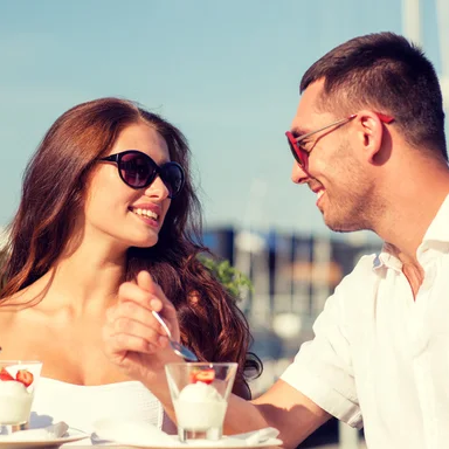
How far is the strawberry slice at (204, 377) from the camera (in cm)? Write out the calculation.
Edges: (190, 376), (215, 376)
Real size ≈ 5.4 cm
Apparent size = 215 - 190 = 25 px
Focal length ≈ 1060 px
Depth = focal length * real size / apparent size = 1060 * 5.4 / 25 = 229.0 cm
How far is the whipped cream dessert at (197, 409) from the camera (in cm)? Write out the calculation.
Edges: (174, 406), (227, 406)
Real size ≈ 11.7 cm
Apparent size = 227 - 174 = 53 px
Depth = focal length * real size / apparent size = 1060 * 11.7 / 53 = 234.0 cm
